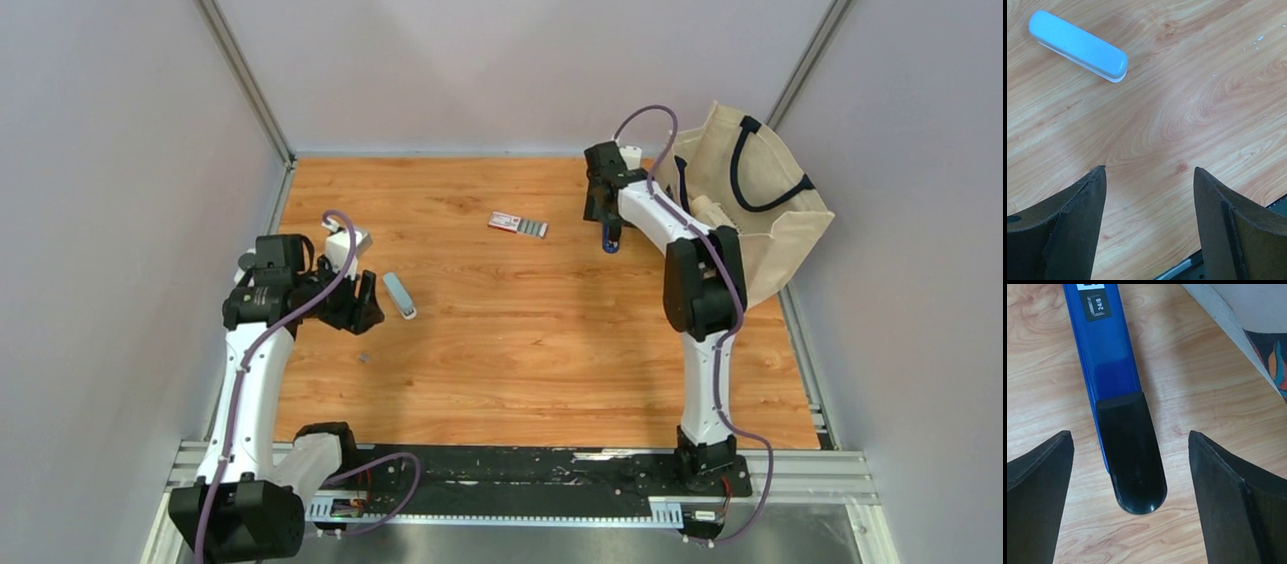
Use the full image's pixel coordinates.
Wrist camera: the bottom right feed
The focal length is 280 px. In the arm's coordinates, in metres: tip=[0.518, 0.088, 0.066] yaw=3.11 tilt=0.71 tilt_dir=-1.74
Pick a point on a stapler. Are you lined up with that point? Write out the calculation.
Stapler: at (1105, 346)
Where the gripper would land if lowered straight down: (1120, 438)
Offset right in the image ≈ -0.007 m
Offset up in the image ≈ 0.048 m
Image right, in the arm's axes = (cos(yaw), sin(yaw)) = (cos(3.11), sin(3.11)) = (-1.000, 0.032)
Image up, in the arm's axes = (-sin(yaw), cos(yaw)) = (-0.032, -1.000)
Move = offset right × image right + offset up × image up = -0.007 × (-1.000, 0.032) + 0.048 × (-0.032, -1.000) = (0.005, -0.048) m
New position = tip + move = (0.518, 0.088) + (0.005, -0.048) = (0.523, 0.040) m
Distance to move = √(0.005² + (-0.048)²) = 0.048 m
Lined up (within 0.02 m)? 0.048 ≥ 0.02, so no
